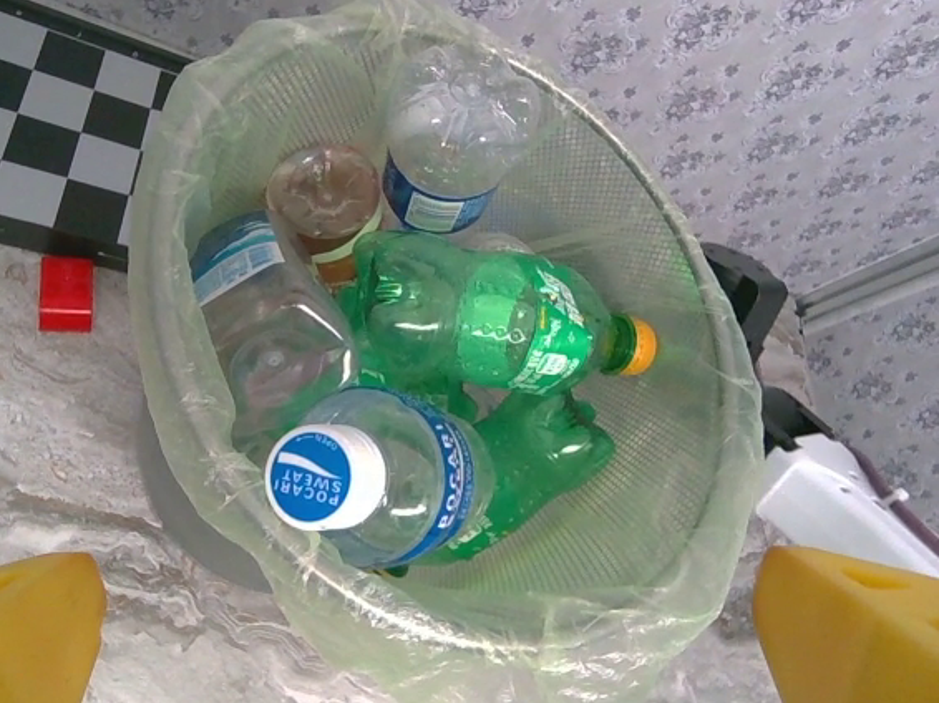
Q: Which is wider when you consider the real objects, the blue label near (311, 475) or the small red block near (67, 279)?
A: The small red block
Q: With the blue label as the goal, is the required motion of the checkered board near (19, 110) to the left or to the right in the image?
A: Right
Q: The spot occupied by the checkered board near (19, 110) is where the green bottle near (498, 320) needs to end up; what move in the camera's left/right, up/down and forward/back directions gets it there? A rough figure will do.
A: Left by 31 centimeters, up by 15 centimeters and forward by 17 centimeters
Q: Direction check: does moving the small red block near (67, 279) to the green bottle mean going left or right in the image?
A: Right
